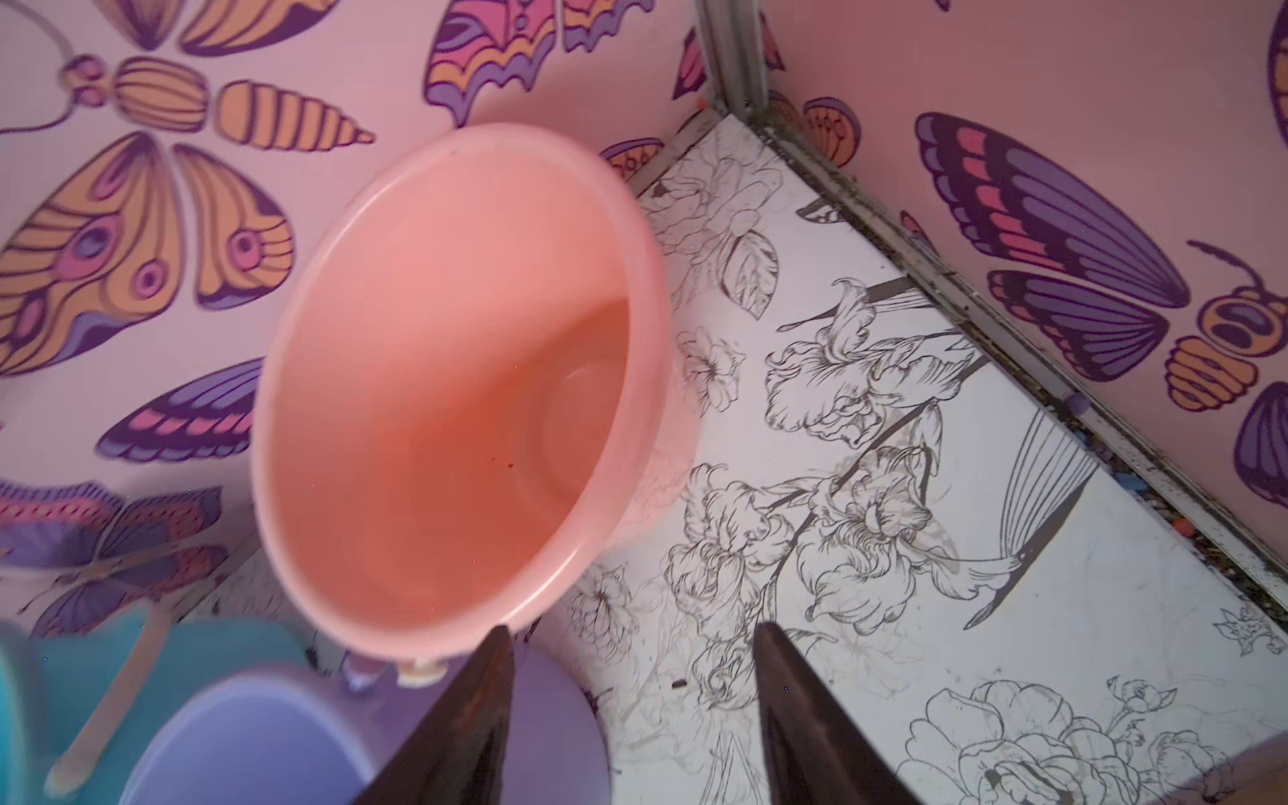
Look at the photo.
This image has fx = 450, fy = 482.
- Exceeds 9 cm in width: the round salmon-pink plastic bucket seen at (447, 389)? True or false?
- true
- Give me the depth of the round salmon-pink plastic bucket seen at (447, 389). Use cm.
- 30.4 cm
